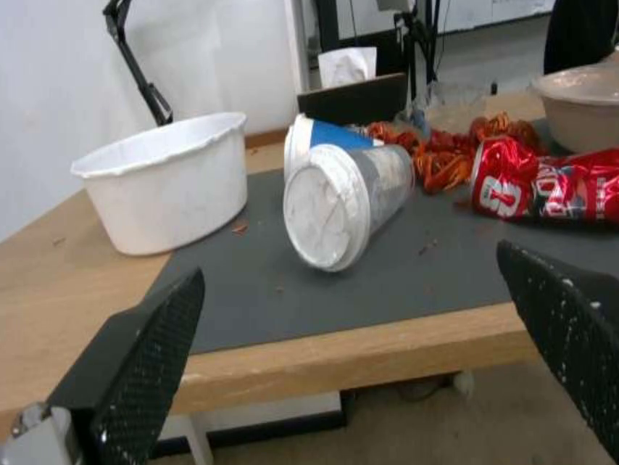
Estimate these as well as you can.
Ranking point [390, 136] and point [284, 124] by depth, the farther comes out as point [284, 124].
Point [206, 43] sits 81.5 centimetres from the camera.
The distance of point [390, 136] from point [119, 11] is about 56.2 centimetres.
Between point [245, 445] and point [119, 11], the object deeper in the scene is point [245, 445].
